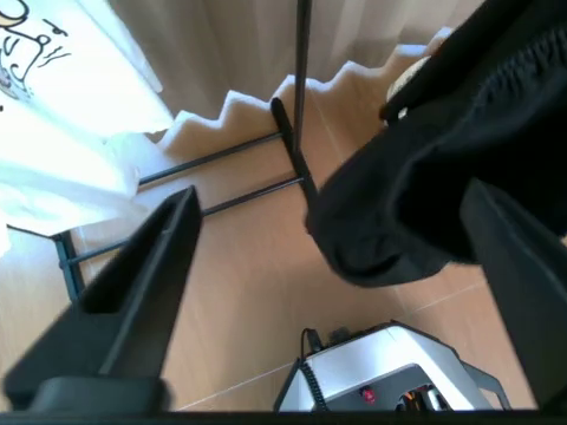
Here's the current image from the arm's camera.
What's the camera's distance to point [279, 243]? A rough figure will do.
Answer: 120cm.
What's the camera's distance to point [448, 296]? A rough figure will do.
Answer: 115cm.
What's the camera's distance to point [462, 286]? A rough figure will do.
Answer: 116cm.
